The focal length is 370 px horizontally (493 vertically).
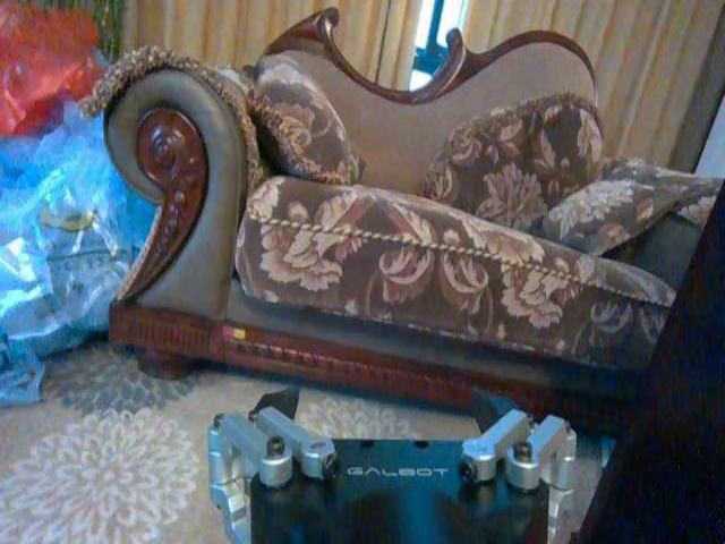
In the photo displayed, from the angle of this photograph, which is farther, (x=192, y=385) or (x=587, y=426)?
(x=587, y=426)

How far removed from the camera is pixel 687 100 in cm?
257.8

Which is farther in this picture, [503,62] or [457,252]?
[503,62]

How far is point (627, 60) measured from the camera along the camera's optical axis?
2.47m

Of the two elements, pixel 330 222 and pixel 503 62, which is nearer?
pixel 330 222

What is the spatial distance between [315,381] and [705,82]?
3107mm

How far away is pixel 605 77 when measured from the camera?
2.48 m

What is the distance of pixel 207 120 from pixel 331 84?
920 millimetres

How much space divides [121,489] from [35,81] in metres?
0.89

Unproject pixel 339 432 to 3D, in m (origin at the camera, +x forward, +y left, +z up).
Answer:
(1.001, 0.079, -0.319)

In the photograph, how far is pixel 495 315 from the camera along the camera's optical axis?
951mm

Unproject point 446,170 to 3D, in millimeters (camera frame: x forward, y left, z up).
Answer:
(1520, -324, 326)

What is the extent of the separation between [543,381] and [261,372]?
0.86 meters

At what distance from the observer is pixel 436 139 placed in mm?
1710

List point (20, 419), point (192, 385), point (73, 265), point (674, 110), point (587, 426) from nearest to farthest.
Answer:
point (20, 419)
point (73, 265)
point (192, 385)
point (587, 426)
point (674, 110)

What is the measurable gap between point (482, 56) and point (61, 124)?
66.81 inches

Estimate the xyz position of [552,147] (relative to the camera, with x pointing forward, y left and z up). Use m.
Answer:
(1.589, -0.796, 0.416)

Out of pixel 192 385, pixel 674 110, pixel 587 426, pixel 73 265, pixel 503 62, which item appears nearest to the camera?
pixel 73 265

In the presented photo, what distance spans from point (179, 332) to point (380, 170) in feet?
3.27

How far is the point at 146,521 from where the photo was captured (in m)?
0.68

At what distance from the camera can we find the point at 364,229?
88.5 cm

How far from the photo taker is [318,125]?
3.192ft

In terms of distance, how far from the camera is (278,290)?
867 millimetres
